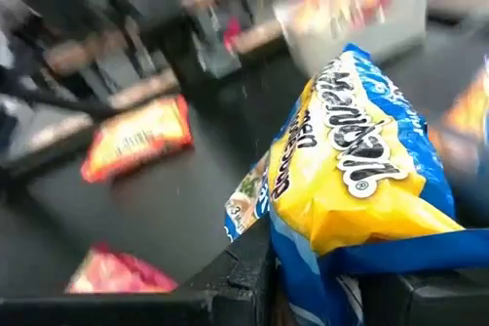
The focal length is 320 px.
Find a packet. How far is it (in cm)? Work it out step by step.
Location: (148, 132)
Edges: (87, 157), (186, 116)
Size in the image = √((186 − 87)² + (157 − 116)²) = 107 px
True size ≈ 14.3 cm
Depth = focal length × true size / size in the image = 320 × 14.3 / 107 = 42.8 cm
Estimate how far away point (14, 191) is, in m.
0.492
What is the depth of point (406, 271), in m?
0.065
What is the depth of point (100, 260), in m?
0.259
